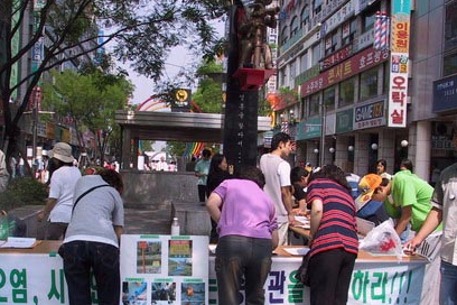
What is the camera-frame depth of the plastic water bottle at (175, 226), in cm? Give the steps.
Edge pixels: (175, 216), (175, 236)
Actual size across the view ≈ 20.8 cm
Size in pixels = 236 - 216 = 20 px
Focal length ≈ 550 px
Distance = focal length × actual size / size in pixels = 550 × 20.8 / 20 = 572.0 cm
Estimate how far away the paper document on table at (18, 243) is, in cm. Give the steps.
Edge pixels: (4, 242), (36, 243)
Actual size across the view ≈ 27.3 cm
Size in pixels = √((36 - 4)² + (243 - 242)²) = 32 px
Distance = focal length × actual size / size in pixels = 550 × 27.3 / 32 = 469.2 cm
